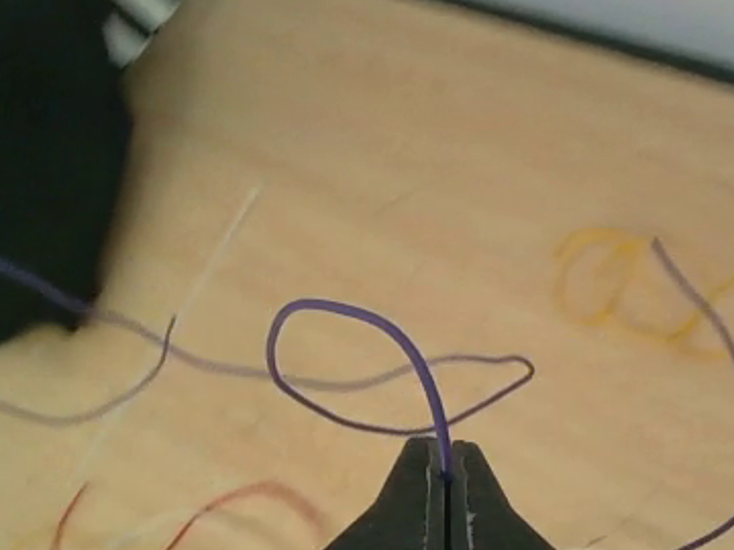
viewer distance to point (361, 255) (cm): 56.6
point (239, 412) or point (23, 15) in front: point (239, 412)
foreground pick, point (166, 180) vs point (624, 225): point (624, 225)
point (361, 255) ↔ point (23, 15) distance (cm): 30.1
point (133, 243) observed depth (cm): 62.8
